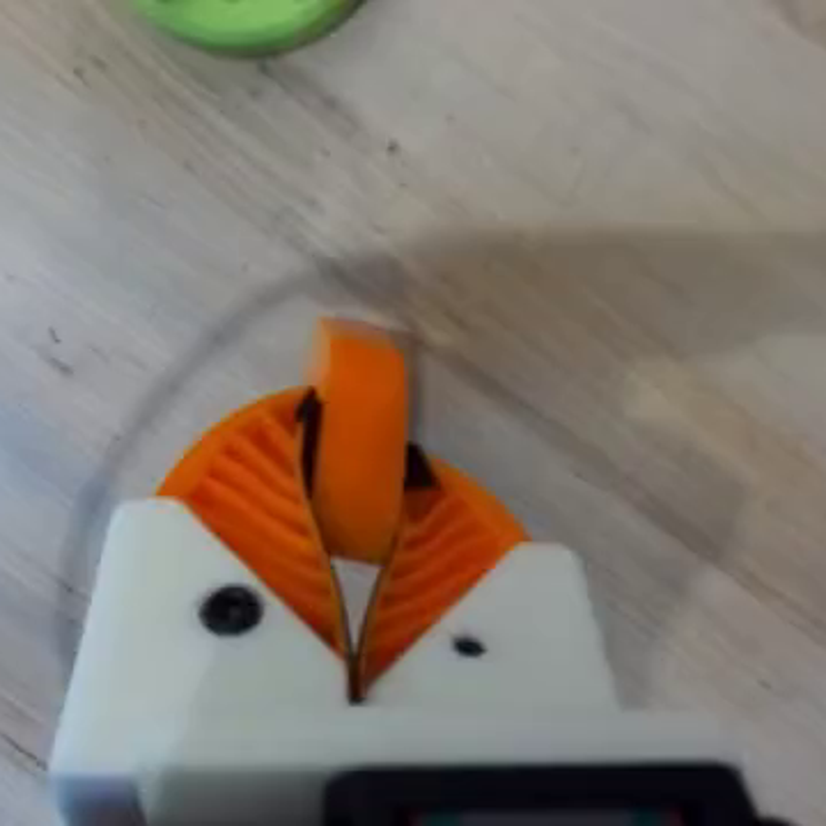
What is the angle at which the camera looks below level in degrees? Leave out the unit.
79
